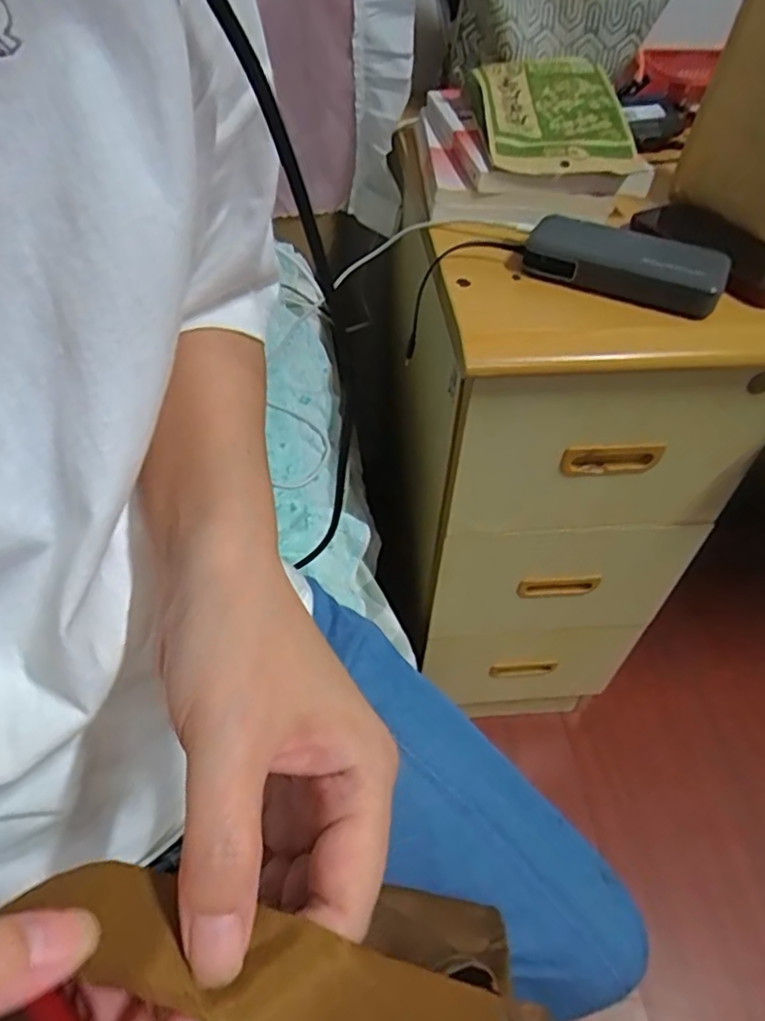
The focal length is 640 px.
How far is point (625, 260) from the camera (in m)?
0.54
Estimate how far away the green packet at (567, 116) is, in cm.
66.3
